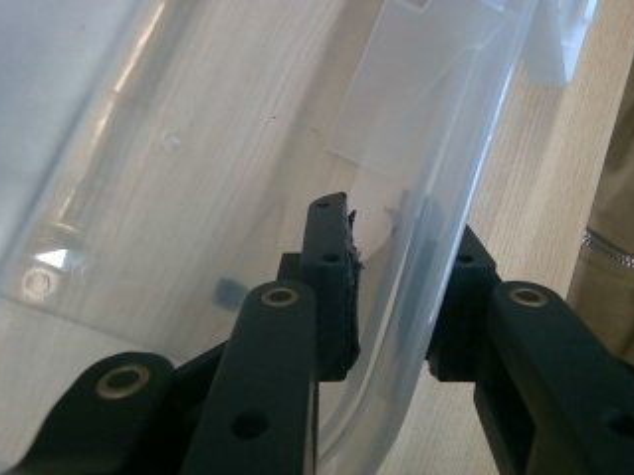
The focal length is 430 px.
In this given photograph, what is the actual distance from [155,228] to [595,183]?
0.602 ft

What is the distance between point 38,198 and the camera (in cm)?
15.7

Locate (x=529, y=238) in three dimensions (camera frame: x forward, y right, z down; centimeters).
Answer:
(17.5, 9.0, 0.0)

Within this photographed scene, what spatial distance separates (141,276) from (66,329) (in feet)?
0.099

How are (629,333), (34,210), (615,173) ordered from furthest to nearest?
(615,173) → (629,333) → (34,210)

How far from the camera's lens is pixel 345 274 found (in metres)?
0.084

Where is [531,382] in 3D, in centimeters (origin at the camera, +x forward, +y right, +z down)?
(5.8, 3.0, 2.0)

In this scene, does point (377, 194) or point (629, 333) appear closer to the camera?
point (377, 194)

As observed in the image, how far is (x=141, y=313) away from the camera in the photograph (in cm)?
15.7

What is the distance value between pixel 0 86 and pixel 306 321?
0.513 ft

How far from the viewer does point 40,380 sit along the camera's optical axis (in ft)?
0.497

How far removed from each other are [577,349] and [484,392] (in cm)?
2.2

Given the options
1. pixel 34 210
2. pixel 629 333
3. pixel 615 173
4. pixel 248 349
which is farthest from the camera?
pixel 615 173

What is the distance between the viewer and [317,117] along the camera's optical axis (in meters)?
0.170

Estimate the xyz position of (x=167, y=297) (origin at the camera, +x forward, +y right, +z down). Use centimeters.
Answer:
(15.8, -5.3, 2.2)

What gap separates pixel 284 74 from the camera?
0.170m

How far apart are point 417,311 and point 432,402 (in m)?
0.101

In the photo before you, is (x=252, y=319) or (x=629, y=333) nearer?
(x=252, y=319)

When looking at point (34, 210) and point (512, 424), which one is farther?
point (34, 210)

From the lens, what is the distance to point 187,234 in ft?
0.528

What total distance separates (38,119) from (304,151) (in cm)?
9.5

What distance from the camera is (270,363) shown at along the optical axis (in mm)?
62

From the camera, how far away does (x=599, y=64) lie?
7.33 inches
